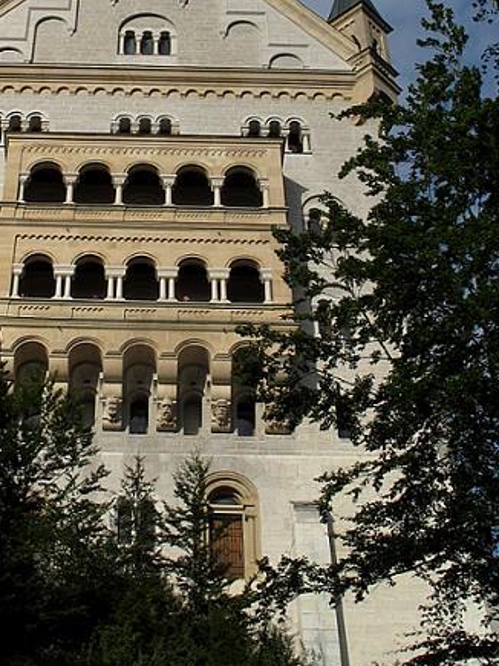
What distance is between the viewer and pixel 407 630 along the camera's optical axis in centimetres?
2904

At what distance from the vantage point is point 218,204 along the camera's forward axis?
3413cm

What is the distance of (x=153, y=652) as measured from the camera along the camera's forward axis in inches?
908

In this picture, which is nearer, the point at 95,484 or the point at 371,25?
the point at 95,484

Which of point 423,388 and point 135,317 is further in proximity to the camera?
point 135,317

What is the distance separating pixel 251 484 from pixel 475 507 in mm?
17039

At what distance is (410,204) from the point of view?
15.8 metres

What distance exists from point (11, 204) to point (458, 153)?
19628mm

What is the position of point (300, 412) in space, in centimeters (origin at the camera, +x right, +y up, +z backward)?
(70, -108, -1636)

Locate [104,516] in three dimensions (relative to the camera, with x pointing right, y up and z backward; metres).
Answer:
(-3.56, -4.45, -29.04)

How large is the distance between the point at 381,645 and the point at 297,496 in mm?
4145

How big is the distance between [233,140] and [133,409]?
29.2 feet

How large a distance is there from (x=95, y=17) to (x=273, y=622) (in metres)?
21.6

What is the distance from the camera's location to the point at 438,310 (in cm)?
1534

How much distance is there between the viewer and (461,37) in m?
16.9

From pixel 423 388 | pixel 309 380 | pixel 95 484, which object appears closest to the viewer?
pixel 423 388

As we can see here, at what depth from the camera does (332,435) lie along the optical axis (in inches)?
1247

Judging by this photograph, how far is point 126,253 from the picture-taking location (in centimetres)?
3251

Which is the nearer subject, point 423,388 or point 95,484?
point 423,388

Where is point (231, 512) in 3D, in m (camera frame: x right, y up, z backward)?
(-0.47, -4.51, -30.34)

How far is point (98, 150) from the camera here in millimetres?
34438

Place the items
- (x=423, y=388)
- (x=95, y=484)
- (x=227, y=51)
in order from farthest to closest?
(x=227, y=51) > (x=95, y=484) > (x=423, y=388)

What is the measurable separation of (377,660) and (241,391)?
761 cm
